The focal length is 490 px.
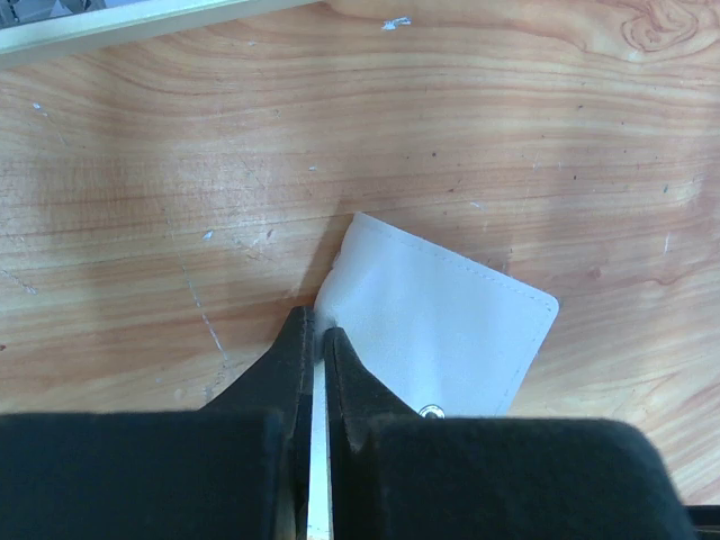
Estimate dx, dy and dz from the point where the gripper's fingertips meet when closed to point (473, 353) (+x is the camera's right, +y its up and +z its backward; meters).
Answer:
(0.047, -0.007, -0.009)

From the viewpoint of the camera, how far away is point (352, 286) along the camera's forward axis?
0.481 ft

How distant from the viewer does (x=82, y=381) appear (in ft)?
0.41

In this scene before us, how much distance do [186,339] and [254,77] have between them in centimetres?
7.5

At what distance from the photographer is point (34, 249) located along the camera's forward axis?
11.1 cm

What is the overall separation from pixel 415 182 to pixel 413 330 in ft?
0.16

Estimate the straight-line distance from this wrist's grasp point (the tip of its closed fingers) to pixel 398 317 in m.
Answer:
0.02

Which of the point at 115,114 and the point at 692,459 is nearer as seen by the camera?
the point at 115,114

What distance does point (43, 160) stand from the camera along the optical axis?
4.19 inches

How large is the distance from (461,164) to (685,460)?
11.60 inches

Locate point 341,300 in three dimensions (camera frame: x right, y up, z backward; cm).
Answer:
(-0.6, -0.9, -14.6)

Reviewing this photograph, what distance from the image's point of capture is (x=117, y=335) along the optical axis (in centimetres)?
12.6

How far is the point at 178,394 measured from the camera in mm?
140

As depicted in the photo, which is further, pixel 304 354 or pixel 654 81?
pixel 654 81

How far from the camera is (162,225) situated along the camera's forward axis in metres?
0.12

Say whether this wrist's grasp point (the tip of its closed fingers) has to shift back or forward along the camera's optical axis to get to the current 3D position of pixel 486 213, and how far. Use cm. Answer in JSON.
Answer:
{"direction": "forward", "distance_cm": 3.0}

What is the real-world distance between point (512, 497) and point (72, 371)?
0.12 metres

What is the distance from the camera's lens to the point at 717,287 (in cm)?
28.2

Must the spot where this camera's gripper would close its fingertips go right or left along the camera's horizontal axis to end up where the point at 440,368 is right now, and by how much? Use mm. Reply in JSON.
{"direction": "right", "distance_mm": 37}

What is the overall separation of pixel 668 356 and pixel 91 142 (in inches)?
11.73

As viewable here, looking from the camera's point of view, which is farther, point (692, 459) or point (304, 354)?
point (692, 459)

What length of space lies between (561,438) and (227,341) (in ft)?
0.39

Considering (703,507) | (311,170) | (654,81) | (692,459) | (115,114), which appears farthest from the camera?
(692,459)

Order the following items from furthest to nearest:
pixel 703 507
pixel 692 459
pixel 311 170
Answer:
1. pixel 692 459
2. pixel 703 507
3. pixel 311 170

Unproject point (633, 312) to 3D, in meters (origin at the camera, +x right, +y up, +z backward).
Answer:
(0.134, -0.021, -0.248)

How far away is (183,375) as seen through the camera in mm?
139

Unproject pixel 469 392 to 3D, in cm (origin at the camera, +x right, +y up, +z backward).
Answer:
(3.5, -3.9, -15.9)
